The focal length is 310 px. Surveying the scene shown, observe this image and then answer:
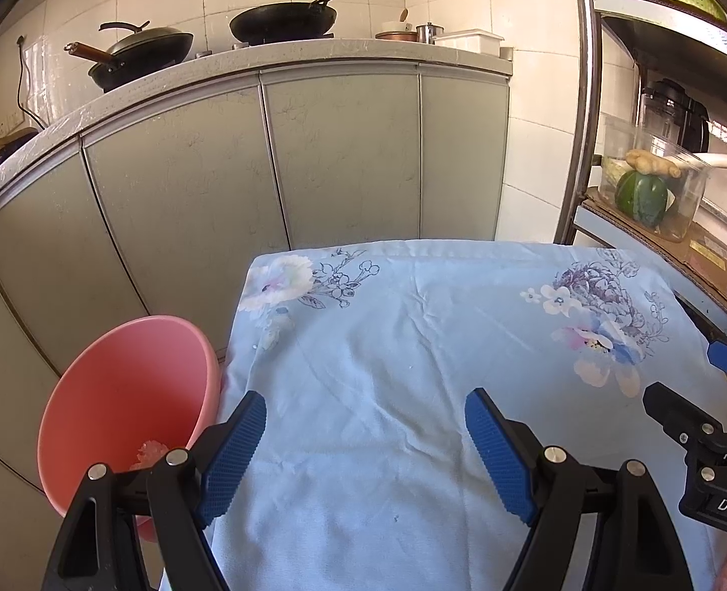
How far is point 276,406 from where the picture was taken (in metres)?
0.200

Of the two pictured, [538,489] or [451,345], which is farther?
[451,345]

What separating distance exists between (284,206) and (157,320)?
0.477 meters

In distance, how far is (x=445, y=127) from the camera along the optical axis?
0.759 metres

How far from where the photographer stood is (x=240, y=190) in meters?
0.608

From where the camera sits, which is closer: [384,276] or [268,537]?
[268,537]

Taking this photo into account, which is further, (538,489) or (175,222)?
(175,222)

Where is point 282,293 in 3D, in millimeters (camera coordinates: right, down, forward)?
(-76, -3, 283)

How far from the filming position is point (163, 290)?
62.4cm

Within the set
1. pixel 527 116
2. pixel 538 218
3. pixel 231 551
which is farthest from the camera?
pixel 538 218

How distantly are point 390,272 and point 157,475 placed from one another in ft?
0.882

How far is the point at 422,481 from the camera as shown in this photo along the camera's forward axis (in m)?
0.154

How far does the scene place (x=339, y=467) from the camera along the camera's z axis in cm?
16.5

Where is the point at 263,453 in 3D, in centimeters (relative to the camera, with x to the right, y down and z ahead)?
(-6.4, 9.9, 17.1)

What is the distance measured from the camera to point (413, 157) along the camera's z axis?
0.769m

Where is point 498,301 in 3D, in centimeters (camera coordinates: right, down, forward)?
(12.6, 0.5, 27.1)

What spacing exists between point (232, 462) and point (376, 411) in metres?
0.129

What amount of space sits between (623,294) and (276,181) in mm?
667

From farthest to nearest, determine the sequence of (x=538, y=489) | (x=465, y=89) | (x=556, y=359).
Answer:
(x=465, y=89) → (x=556, y=359) → (x=538, y=489)

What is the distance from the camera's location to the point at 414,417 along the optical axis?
190 mm

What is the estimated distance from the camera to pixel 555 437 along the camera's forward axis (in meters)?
0.165

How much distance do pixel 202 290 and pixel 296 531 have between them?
2.183 ft

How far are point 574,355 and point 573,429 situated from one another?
0.243ft
